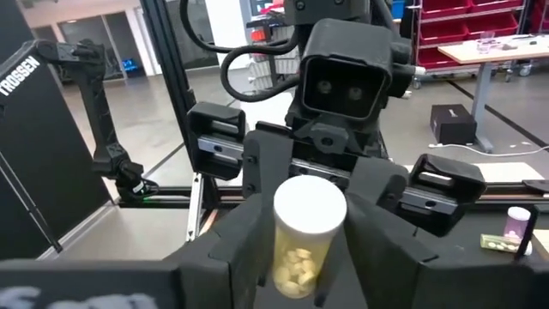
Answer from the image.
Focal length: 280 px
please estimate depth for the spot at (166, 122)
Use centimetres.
416.5 centimetres
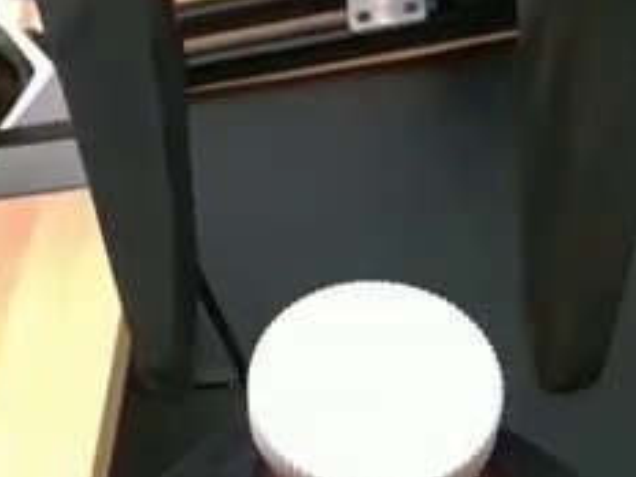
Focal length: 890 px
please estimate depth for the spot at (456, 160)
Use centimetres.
52.7 centimetres
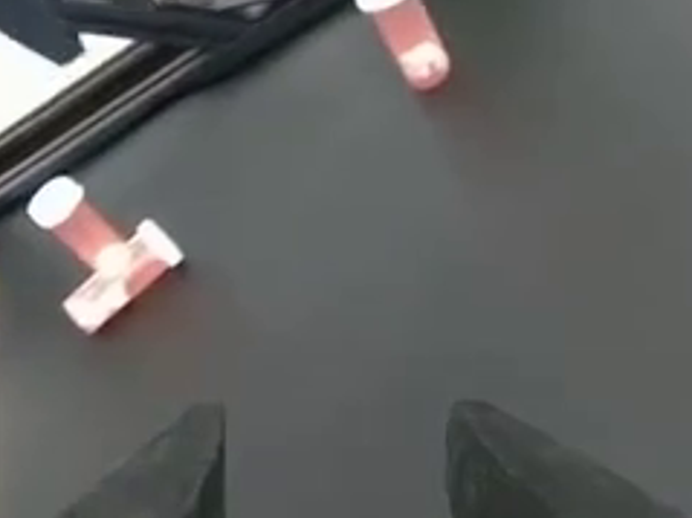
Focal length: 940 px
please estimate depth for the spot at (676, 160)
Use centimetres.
38.4 centimetres
